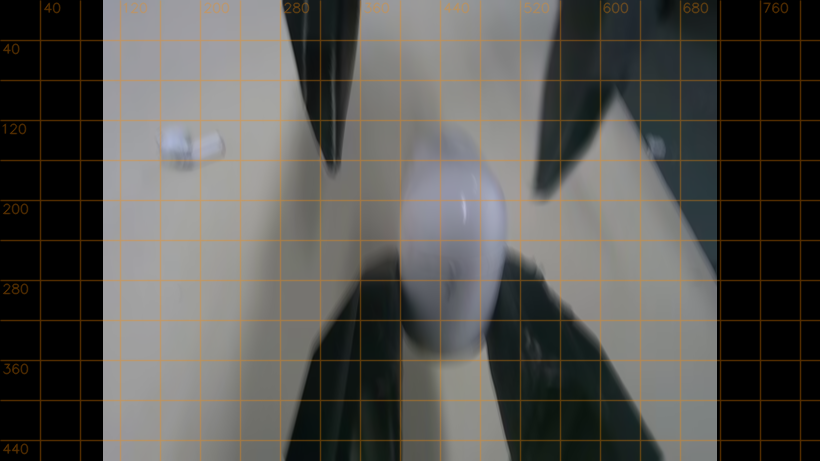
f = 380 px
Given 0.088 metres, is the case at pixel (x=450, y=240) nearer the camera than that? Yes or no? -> Yes
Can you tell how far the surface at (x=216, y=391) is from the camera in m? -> About 0.136 metres from the camera.
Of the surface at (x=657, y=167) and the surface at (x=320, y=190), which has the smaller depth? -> Looks like the surface at (x=320, y=190).
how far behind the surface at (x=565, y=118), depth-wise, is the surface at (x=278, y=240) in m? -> Around 0.089 metres, I think.
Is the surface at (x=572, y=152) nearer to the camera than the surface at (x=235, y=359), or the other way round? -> The surface at (x=572, y=152) is in front.
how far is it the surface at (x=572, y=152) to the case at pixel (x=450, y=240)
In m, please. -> I'd say 0.043 metres.
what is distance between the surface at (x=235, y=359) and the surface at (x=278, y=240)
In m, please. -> Roughly 0.056 metres in a straight line.
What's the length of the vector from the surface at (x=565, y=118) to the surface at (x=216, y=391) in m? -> Estimated: 0.144 metres.
